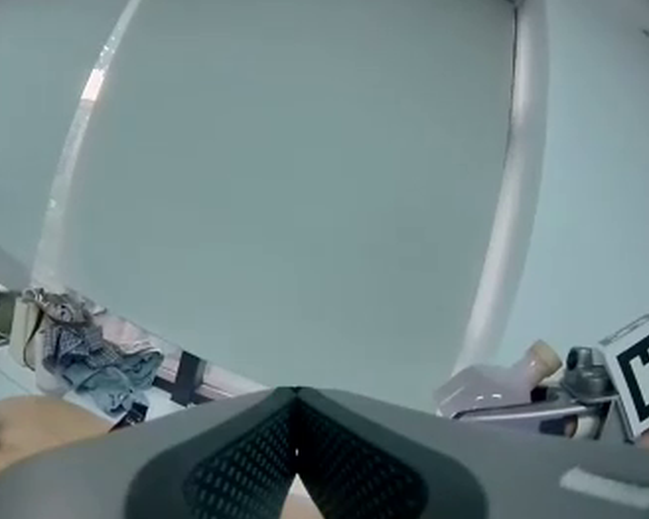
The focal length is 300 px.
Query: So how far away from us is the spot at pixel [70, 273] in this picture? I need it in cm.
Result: 99.3 cm
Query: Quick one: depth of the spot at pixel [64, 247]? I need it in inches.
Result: 39.0 in
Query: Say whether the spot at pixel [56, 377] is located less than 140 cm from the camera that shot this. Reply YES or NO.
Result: YES
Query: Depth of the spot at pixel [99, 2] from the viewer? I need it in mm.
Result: 954 mm
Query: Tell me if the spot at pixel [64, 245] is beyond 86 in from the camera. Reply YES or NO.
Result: NO
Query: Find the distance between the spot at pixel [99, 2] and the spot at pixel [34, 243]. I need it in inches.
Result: 50.3 in
